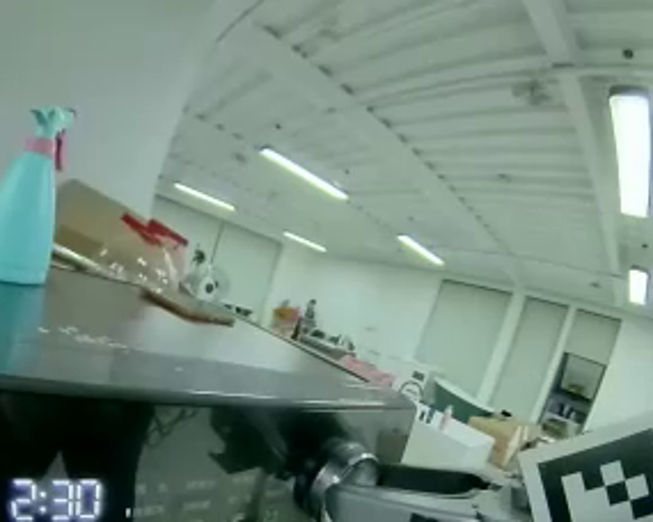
The 3D distance between the display at x=58, y=502 and the point at x=262, y=149 comes to 13.0 ft.
The z-distance from the camera to the display at x=58, y=502 is 0.3 ft.
Between the point at x=262, y=149 and the point at x=51, y=481, the one that lies farther from the camera is the point at x=262, y=149.
The estimated distance from the point at x=631, y=250 to the point at x=51, y=481 is 14.8 ft.
